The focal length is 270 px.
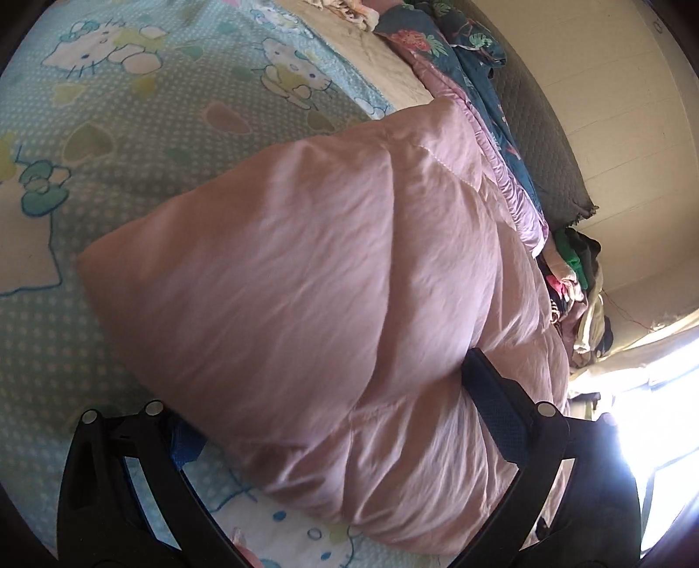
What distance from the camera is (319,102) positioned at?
229 mm

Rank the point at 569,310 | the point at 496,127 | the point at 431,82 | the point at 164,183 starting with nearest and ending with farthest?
the point at 164,183 < the point at 431,82 < the point at 496,127 < the point at 569,310

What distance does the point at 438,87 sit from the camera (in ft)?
2.54

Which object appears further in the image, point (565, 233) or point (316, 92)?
point (565, 233)

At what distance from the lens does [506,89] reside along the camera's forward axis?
3.837ft

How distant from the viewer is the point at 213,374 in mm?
63

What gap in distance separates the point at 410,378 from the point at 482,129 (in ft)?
3.54

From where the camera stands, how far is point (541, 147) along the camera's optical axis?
1.29 meters

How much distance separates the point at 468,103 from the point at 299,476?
1122 mm

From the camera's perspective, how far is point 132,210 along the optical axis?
9.1 cm

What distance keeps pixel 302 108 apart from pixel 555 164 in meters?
1.92

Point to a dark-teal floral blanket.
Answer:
[441, 42]

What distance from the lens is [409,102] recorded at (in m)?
0.50

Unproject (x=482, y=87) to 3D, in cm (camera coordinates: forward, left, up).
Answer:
(88.3, -60.5, 86.8)

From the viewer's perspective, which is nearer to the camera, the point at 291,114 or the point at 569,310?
the point at 291,114

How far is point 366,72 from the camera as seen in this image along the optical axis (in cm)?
38.7

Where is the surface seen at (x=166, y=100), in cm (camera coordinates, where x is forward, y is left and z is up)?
(11.4, 11.7, 11.4)

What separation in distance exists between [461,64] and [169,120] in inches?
50.48
